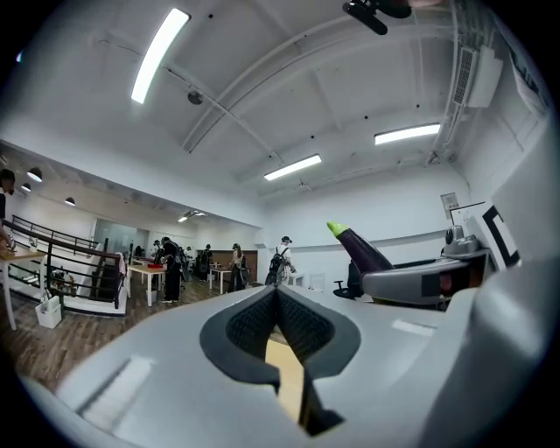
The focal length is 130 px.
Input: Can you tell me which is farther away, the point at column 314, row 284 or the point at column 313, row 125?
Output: The point at column 314, row 284
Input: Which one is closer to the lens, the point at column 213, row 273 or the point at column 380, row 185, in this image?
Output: The point at column 380, row 185
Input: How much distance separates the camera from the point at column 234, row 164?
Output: Around 3.40 meters
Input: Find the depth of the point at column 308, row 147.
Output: Around 2.78 meters
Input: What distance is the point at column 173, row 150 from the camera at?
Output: Around 2.33 meters
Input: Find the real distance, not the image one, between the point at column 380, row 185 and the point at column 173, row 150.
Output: Around 5.17 meters
